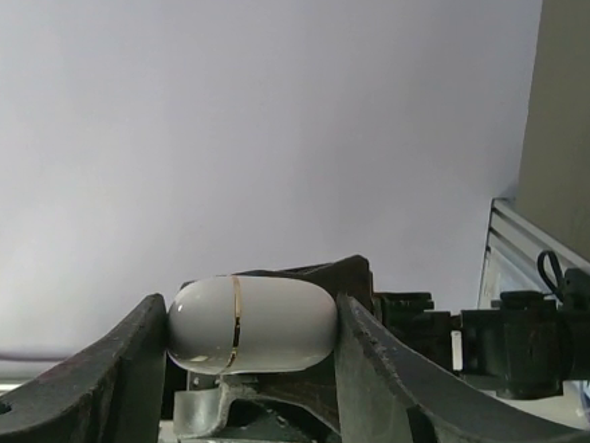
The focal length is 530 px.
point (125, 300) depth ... 0.775 meters
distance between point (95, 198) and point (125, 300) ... 0.162 meters
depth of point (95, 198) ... 0.720 meters
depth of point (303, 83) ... 0.689 meters
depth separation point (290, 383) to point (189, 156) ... 0.545 meters
